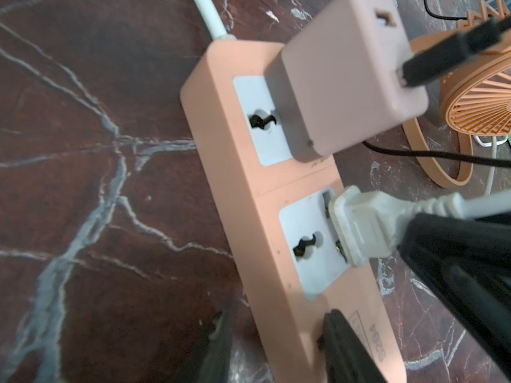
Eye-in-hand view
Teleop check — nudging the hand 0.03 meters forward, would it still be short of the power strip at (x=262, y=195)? No.
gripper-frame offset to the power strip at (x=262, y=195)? 0.005 meters left, 0.040 meters up and 0.018 meters forward.
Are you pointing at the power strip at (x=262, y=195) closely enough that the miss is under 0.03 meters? No.
